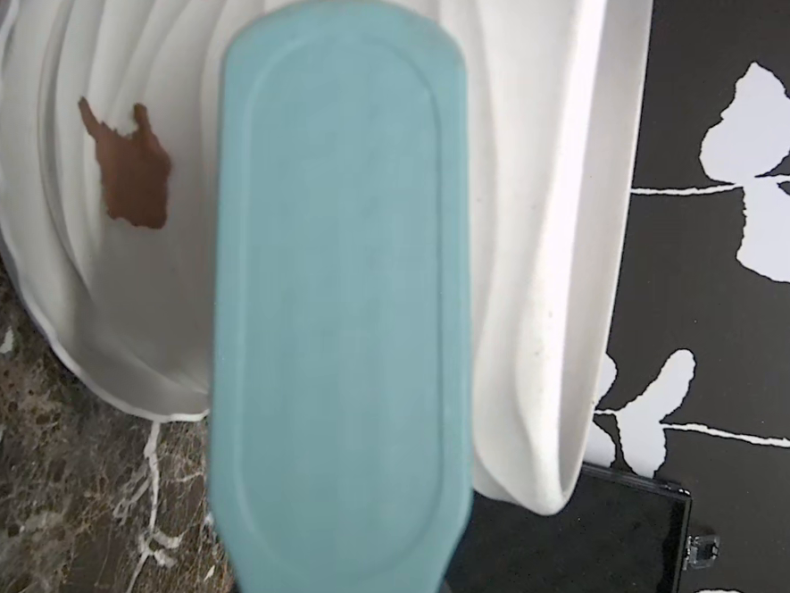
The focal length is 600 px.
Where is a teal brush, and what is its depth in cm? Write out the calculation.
Pixel: (344, 258)
Opposite edges: (212, 384), (469, 384)
Apparent size = 469 − 212 = 257 px
Real size ≈ 3.2 cm
Distance from the camera = focal length × real size ÷ apparent size = 600 × 3.2 ÷ 257 = 7.5 cm
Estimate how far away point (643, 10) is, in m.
0.247
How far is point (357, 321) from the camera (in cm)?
7.4
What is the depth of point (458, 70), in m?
0.079
